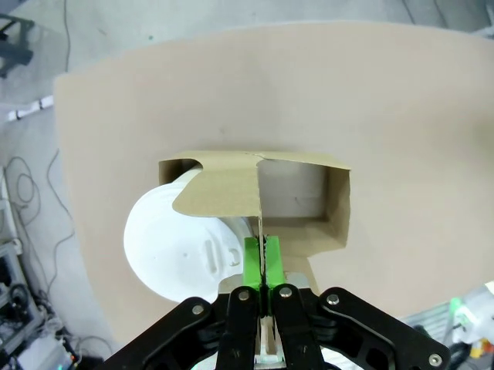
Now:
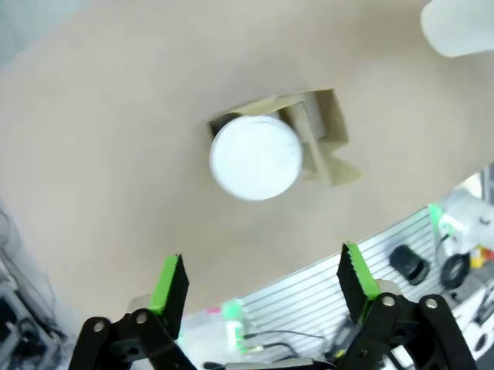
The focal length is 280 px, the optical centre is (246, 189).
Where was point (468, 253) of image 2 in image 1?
[471, 344]
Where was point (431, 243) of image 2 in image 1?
[443, 328]
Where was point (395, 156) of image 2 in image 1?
[446, 251]
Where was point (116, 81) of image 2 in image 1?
[232, 116]
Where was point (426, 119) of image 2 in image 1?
[479, 224]
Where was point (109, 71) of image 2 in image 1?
[228, 103]
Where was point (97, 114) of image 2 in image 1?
[203, 141]
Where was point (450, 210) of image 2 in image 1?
[469, 303]
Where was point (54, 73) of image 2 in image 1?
[166, 82]
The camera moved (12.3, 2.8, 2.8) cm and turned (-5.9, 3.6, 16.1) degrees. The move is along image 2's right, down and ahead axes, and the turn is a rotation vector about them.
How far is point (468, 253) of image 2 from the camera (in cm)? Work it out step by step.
Same point in image 1: (471, 344)
Lens distortion: too large to triangulate
Depth by eye ~ 70.4 cm
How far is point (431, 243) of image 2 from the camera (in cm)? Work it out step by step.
Same point in image 1: (443, 328)
Lens distortion: too large to triangulate
Depth by eye ~ 70.8 cm
